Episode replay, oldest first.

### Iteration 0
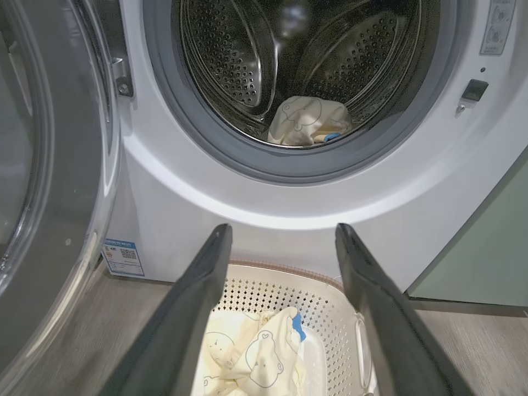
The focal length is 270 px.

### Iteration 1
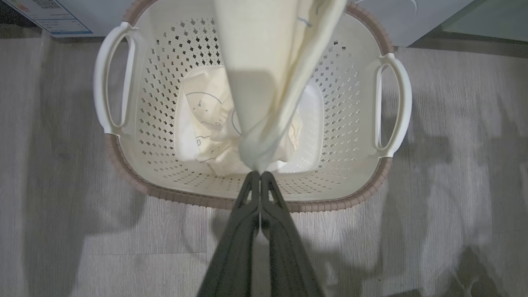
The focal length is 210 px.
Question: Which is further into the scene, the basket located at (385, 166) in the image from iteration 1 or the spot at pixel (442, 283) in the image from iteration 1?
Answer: the spot at pixel (442, 283) in the image from iteration 1

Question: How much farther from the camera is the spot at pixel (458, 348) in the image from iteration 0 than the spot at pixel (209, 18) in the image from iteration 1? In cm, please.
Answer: 27.6 cm

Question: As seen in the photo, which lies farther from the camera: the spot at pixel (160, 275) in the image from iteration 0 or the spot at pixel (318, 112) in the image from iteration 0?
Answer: the spot at pixel (160, 275) in the image from iteration 0

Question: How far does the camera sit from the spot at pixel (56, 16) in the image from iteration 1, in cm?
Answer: 27.6 cm

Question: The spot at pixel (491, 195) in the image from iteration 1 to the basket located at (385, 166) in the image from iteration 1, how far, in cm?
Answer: 39.6 cm

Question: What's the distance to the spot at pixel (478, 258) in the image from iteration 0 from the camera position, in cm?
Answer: 43.3 cm

